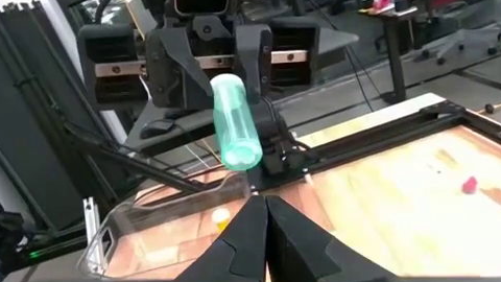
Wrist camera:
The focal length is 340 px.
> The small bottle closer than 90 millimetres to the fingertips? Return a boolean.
true
